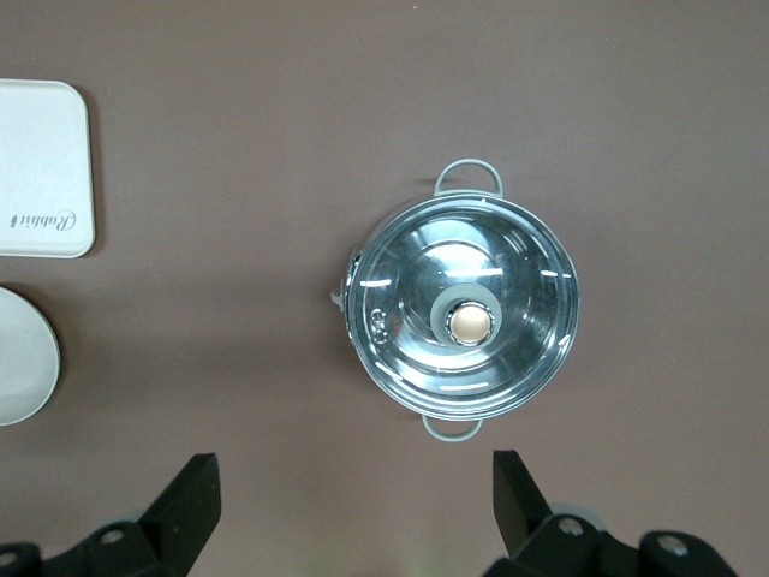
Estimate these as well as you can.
Horizontal and vertical move so the jaws point at the pot at (458, 299)? I need it in cm. 8.1 cm to the right, 1.8 cm up
By how much should the gripper move forward to bring its tips level with the pot at (458, 299)? I need it in cm. ~28.3 cm
